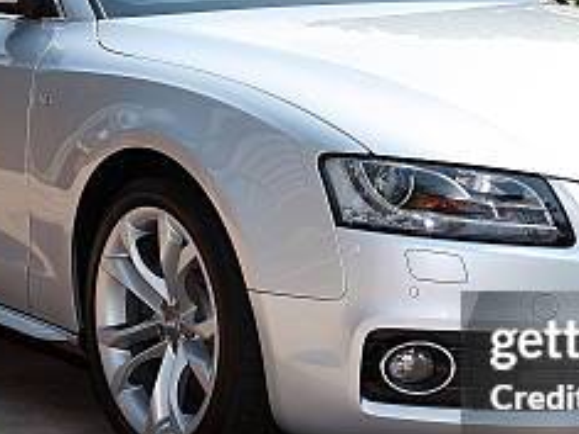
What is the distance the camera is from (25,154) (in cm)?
536

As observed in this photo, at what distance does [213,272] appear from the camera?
15.2 ft

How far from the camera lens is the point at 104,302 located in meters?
5.07

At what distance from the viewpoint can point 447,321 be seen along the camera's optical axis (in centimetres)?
433

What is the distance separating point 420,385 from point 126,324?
0.95 metres

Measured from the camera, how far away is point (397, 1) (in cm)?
575

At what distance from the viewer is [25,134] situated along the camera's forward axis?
5360 mm

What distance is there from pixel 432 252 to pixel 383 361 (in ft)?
0.92

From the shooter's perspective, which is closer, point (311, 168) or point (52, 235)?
point (311, 168)

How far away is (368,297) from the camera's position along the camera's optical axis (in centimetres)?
436

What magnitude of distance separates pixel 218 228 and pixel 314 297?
0.36 meters

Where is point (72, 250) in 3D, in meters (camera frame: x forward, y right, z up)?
(5.21, -0.57, -0.09)

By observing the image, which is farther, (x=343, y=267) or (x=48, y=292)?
(x=48, y=292)

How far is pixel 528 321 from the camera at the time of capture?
14.2ft

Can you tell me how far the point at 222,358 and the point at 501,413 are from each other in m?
0.68

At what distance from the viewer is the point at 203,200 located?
15.5 ft

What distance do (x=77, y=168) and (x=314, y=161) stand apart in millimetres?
947

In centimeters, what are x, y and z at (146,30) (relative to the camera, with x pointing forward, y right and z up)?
(520, -38, 49)

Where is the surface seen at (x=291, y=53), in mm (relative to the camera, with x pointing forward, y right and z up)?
(4848, 6, 404)

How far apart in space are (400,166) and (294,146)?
0.83ft
